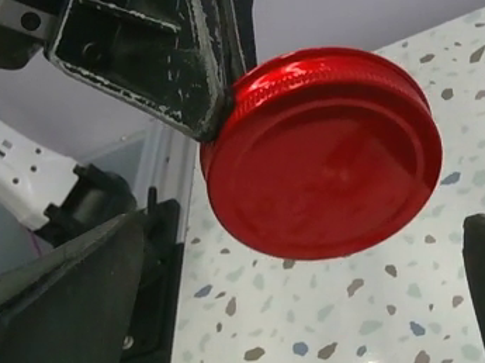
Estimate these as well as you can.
Prompt: How far ahead of your fingertips is the red lid at <324, 152>, counting only the way the gripper faces?
Response: Roughly 0.008 m

Prompt: how much do we shift the wrist sideways to center the fingers on the red lid at <324, 152>
Response: Right: 0.006 m

